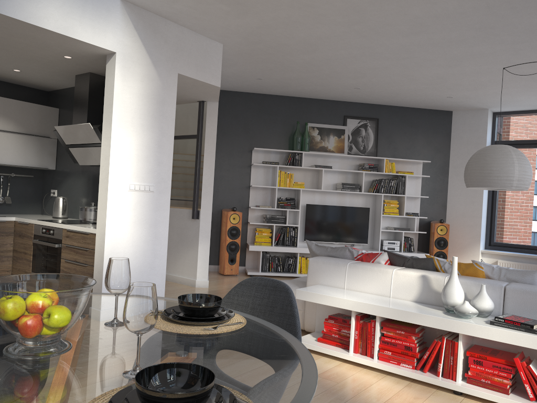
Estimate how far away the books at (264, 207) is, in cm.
761.4
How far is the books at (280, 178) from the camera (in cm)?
765.3
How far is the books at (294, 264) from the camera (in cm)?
761.4
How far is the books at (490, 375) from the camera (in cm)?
309.9
